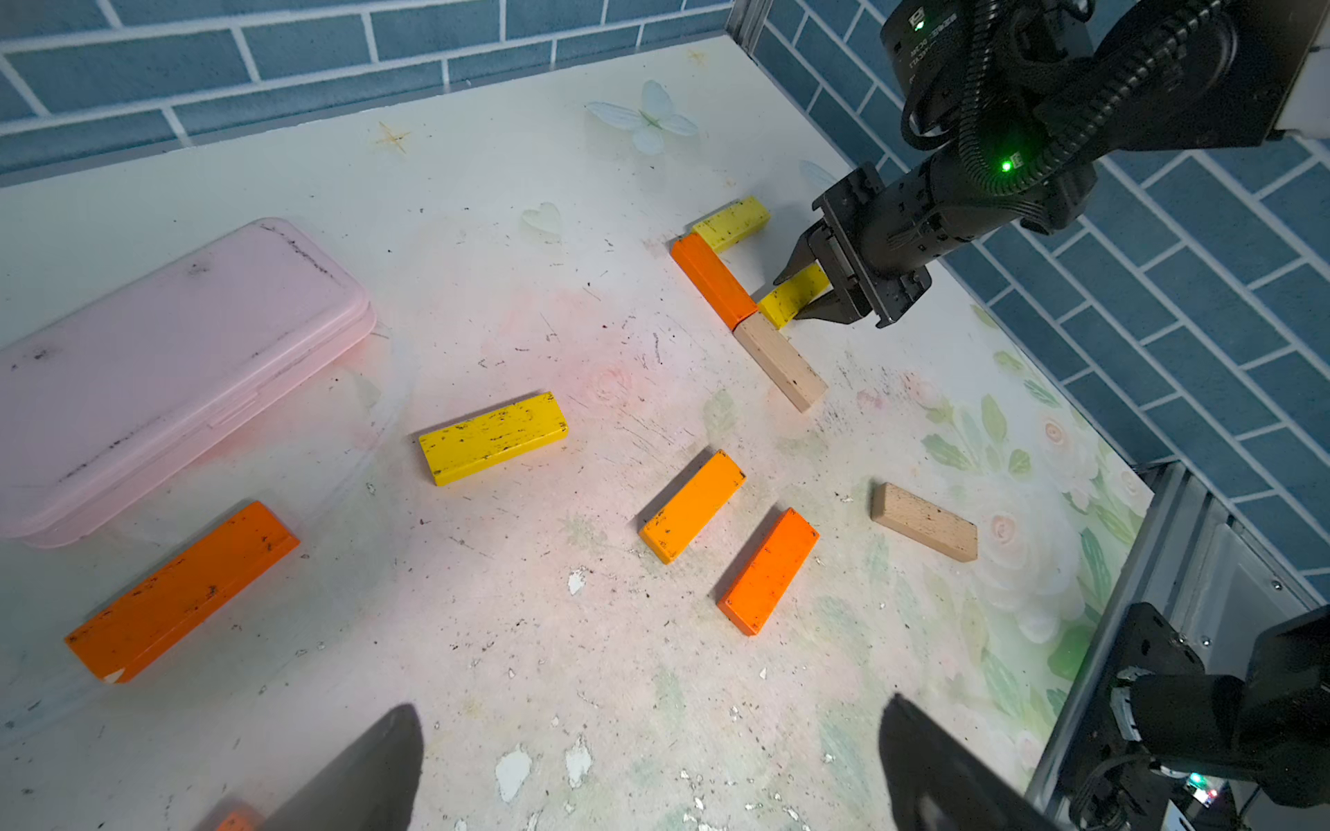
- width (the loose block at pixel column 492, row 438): 3.2 centimeters
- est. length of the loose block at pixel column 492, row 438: 8.7 centimeters
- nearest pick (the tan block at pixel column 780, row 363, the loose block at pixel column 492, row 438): the loose block
